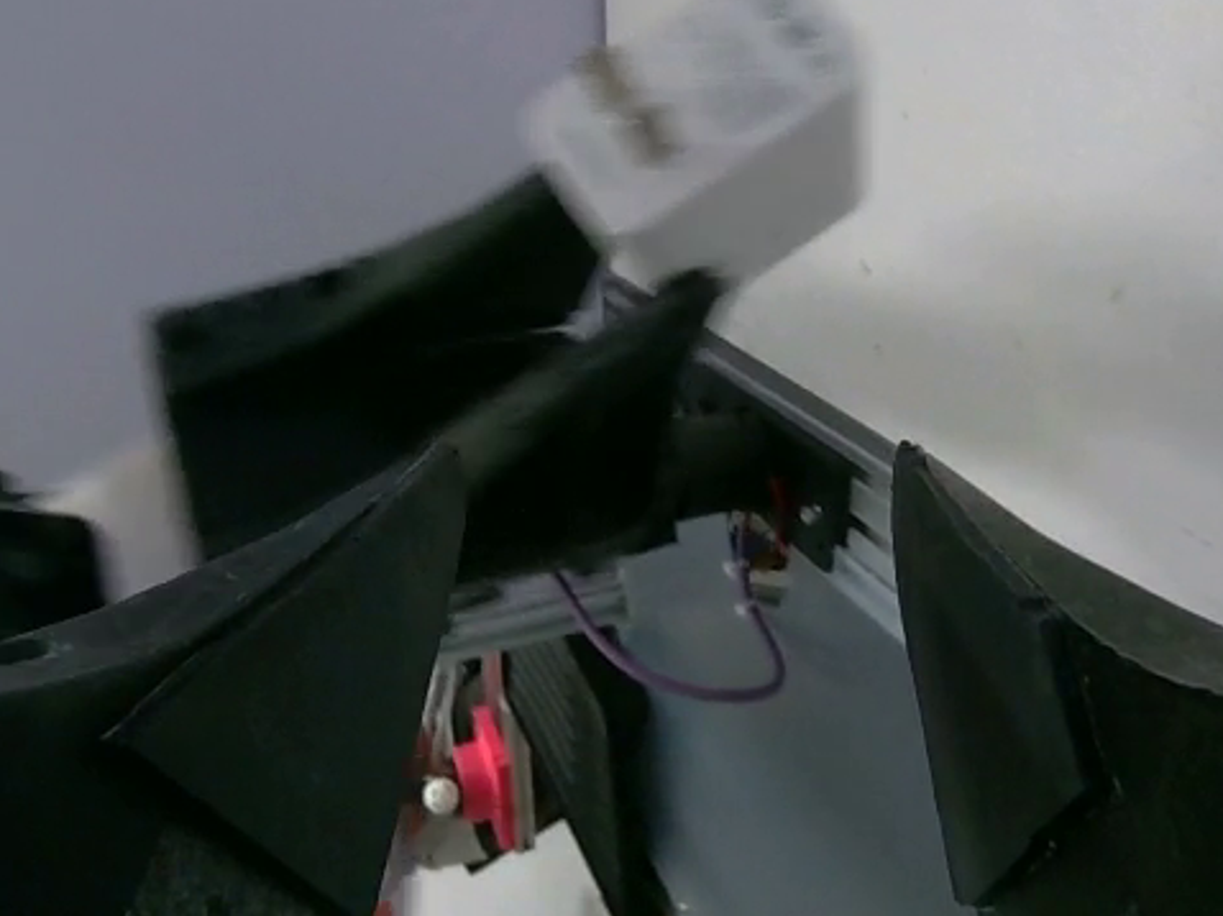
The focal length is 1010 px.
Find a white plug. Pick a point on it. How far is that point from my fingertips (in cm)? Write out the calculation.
Where the fingertips would meet: at (672, 468), depth ~ 14.9 cm
White plug: at (697, 144), depth ~ 16.3 cm
Forward = object depth - fingertip depth = 16.3 - 14.9 = 1.4 cm
Right of the fingertips ~ 0.3 cm
Down from the fingertips ~ -5.1 cm
Total distance = sqrt(forward**2 + right**2 + down**2) = sqrt(1.4**2 + 0.3**2 + (-5.1)**2) = 5.3 cm
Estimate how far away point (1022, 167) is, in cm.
40.8
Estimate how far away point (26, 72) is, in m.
0.67
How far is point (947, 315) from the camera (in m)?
0.47
